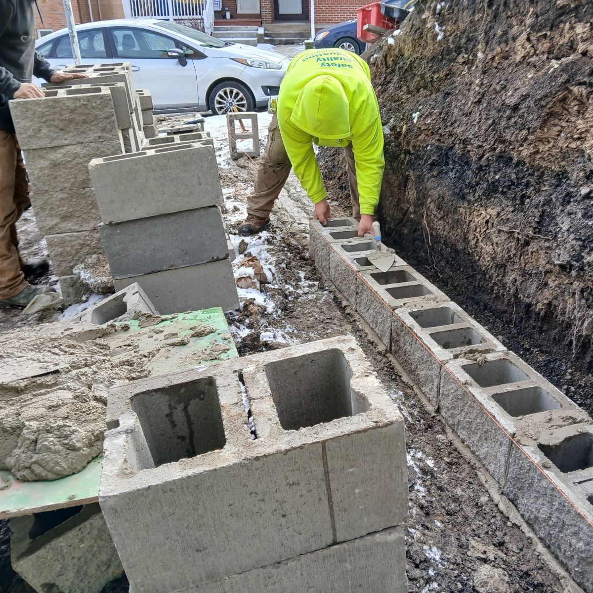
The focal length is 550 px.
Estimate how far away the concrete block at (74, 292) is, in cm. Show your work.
Opposite edges: (70, 275), (78, 302)
True span ≈ 21.6 cm
Apparent span = √((78 - 70)² + (302 - 275)²) = 28 px
Distance = focal length · true span / apparent span = 550 · 21.6 / 28 = 424.3 cm
